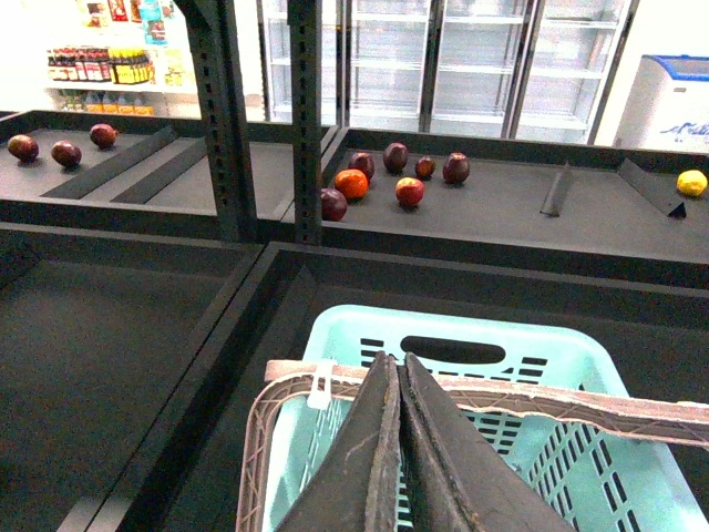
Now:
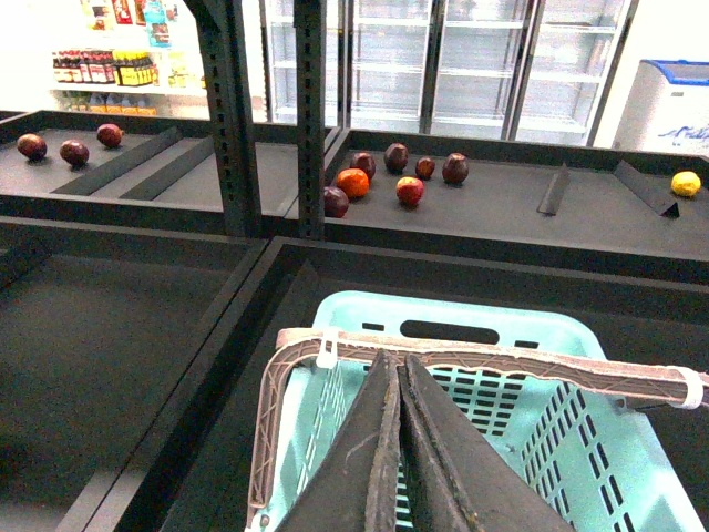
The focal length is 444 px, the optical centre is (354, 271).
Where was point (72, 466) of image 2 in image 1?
[56, 490]
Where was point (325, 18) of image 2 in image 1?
[320, 15]
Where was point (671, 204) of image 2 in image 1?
[678, 204]
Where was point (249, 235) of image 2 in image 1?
[244, 240]
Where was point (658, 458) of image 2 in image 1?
[682, 495]
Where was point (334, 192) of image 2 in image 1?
[331, 194]
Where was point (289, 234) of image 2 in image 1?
[285, 239]
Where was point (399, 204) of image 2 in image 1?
[399, 206]
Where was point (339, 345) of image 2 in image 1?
[333, 381]
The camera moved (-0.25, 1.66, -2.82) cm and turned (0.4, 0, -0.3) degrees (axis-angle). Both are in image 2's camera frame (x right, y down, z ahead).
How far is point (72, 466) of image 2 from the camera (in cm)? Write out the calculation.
Same point in image 1: (56, 490)
Lens distortion: small
Corrected for the turn = (56, 490) rotated by (-0.4, 0, 0.3) degrees = (54, 492)
Disparity in y = 492 - 466 = 26 px
Pixels from centre = 492 - 271 = 221 px
Depth = (focal length × move down - pixels from centre × move ahead) / disparity = (444 × 1.66 - 221 × (-2.82)) / 26 = (737.04 - (-623.22)) / 26 = 1360.26 / 26 = 52.3 cm
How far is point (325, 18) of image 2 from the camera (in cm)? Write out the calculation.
Same point in image 1: (320, 15)
Lens distortion: small
Corrected for the turn = (320, 15) rotated by (-0.4, 0, 0.3) degrees = (321, 19)
Disparity in x = 321 - 325 = -4 px, too small to triangulate
Depth by eye ≈ 66.7 cm
